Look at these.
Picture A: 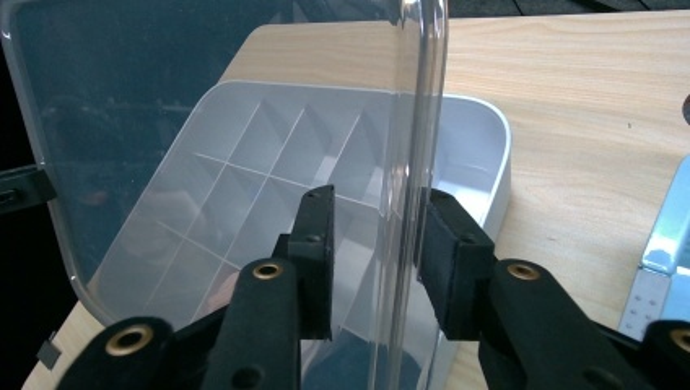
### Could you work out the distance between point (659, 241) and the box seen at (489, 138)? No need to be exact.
113 mm.

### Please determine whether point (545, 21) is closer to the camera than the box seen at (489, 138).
No.

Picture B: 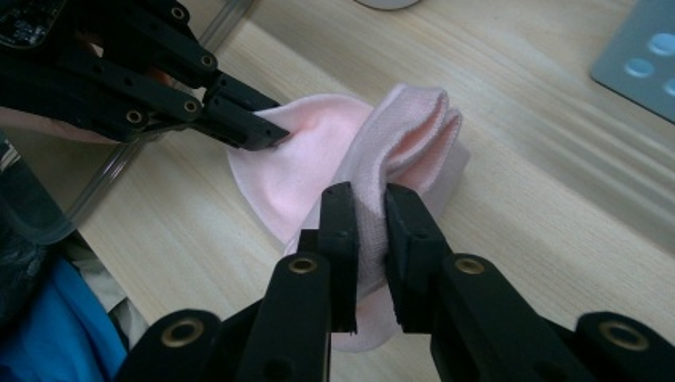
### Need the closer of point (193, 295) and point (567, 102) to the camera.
Point (567, 102).

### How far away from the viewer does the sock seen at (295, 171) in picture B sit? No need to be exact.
173 mm.

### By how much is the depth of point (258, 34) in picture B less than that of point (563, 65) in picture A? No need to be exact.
79 mm.

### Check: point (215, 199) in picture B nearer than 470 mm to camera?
Yes.

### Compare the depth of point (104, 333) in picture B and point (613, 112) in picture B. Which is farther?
Point (104, 333) in picture B.

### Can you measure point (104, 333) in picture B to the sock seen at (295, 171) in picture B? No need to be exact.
168 mm.

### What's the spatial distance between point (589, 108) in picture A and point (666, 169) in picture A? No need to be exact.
66 mm.

